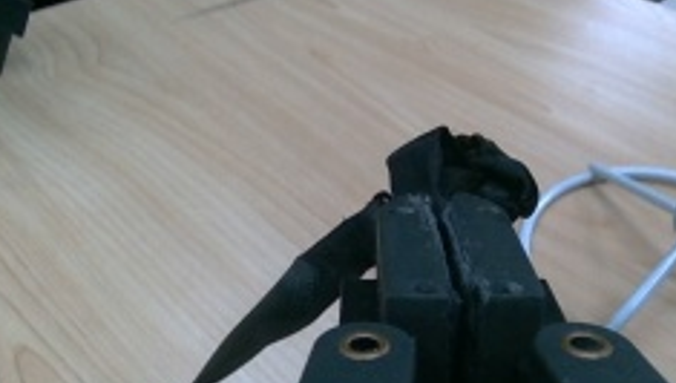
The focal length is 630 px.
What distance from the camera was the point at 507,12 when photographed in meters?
0.44

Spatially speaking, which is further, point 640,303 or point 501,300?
point 640,303

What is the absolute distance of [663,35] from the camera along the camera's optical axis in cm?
41.8

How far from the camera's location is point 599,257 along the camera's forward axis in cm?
26.3

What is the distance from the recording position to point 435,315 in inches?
3.08

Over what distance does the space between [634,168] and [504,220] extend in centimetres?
23.7

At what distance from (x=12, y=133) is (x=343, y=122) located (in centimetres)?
17.0

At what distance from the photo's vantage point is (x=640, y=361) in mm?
66

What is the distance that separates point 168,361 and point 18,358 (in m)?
0.05

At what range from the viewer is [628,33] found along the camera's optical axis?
420mm

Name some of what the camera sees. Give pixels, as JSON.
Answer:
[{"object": "bunched fabric", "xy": [467, 165]}]

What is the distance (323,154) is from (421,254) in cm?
23.4

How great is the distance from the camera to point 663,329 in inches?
9.22

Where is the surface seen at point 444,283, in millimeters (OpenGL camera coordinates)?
(14, -12, -81)

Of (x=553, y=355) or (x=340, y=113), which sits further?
(x=340, y=113)

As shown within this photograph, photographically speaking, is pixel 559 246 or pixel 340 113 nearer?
pixel 559 246

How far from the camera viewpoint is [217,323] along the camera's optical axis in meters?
0.24

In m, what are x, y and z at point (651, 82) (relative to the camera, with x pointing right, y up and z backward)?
(0.193, 0.067, -0.372)
